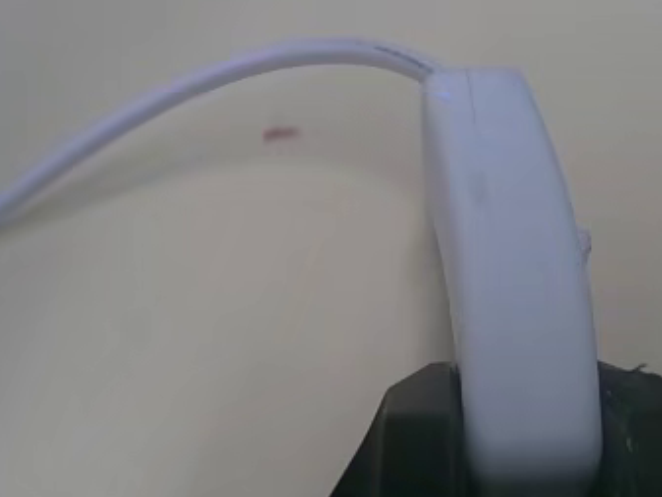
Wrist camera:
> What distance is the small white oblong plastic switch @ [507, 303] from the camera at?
Around 0.076 m
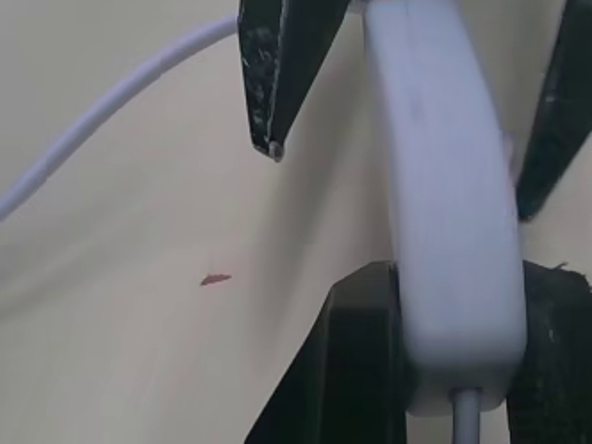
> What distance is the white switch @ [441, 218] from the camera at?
Around 0.076 m
